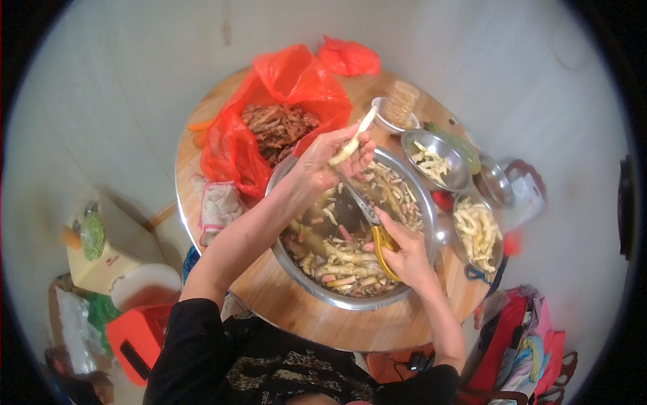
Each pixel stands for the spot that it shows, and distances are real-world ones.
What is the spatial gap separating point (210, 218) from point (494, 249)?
856mm

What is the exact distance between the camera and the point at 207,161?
449 mm

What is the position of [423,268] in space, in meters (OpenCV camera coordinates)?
(0.171, 0.099, 0.290)

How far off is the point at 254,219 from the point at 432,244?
36.2cm

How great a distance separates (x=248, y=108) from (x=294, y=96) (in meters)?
0.30

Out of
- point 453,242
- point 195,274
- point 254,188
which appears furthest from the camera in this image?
point 453,242

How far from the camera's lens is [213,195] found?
1.310 feet

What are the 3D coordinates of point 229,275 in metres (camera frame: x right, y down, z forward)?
(-0.132, 0.104, 0.283)

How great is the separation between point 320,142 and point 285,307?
319 mm

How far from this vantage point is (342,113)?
16.00 inches

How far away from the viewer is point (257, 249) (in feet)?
0.99

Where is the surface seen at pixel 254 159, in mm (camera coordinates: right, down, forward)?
(-126, -96, 400)

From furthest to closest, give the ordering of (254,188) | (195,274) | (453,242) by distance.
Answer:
(453,242) > (254,188) > (195,274)

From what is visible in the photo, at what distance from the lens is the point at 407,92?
0.55 m

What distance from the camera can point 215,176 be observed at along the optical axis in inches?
17.46

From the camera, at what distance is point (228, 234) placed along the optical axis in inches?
11.42

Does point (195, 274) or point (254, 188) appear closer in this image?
point (195, 274)

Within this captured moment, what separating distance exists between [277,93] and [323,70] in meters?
0.12

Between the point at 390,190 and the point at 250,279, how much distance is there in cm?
36.2

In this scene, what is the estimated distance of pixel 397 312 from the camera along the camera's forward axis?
1.366ft

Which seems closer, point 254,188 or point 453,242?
point 254,188

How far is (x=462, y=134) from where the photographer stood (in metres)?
0.84
